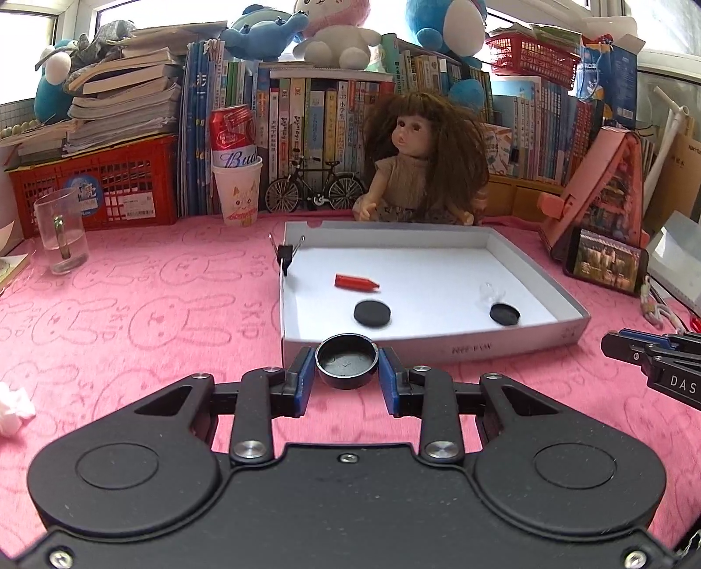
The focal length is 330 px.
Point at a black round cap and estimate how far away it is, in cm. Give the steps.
Position in the image: (371, 313)
Opposite edges: (354, 314), (390, 314)
Size in pixels = 390 - 354 = 36 px
Actual size ≈ 3.4 cm
Distance from the camera = focal length · actual size / size in pixels = 330 · 3.4 / 36 = 31.2 cm
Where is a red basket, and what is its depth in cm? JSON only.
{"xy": [517, 54], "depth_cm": 50.1}
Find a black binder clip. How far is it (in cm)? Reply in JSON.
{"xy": [285, 254], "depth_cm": 32.7}
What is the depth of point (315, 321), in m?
0.290
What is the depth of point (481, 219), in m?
0.550
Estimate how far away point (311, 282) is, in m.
0.347
